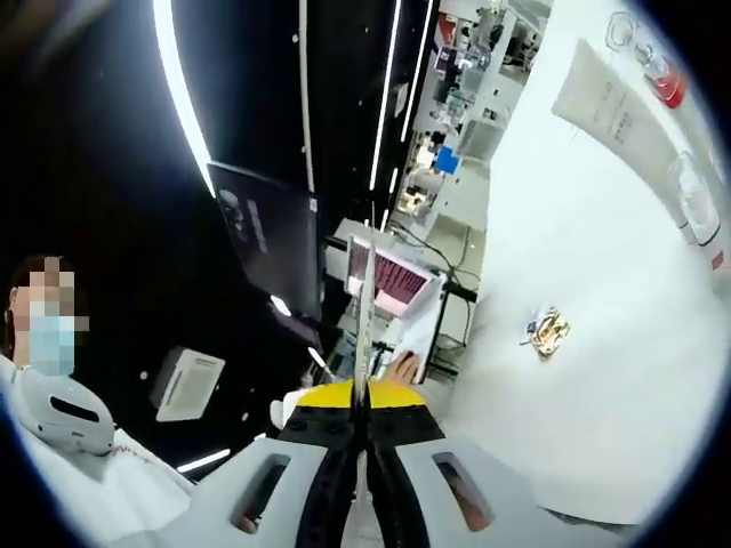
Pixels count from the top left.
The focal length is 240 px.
<question>Which is nearer in depth, point (427, 93) or point (420, 280)?</question>
<answer>Point (420, 280)</answer>
<question>Can you tell how far point (396, 361) is from the camera?</question>
<answer>Approximately 0.514 metres</answer>
<question>How far back from point (523, 430) is point (524, 333) along the optical axis?</question>
<answer>Approximately 0.113 metres</answer>
<question>What's the camera's distance to point (525, 209)?</question>
<answer>Approximately 0.469 metres</answer>
<question>How far would I have to move to get from point (427, 93) to point (396, 361) in a straight line?</question>
<answer>Approximately 6.308 metres</answer>
<question>How much is the distance from point (199, 371) to point (524, 333)?</question>
<answer>Approximately 3.000 metres</answer>
